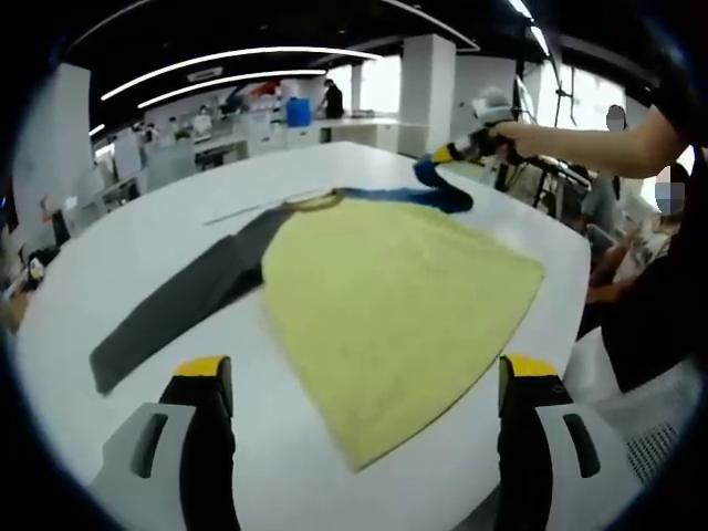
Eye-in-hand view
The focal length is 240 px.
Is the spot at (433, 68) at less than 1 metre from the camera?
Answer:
no
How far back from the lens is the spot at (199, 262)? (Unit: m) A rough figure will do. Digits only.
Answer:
0.3
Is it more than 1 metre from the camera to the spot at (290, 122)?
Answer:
yes
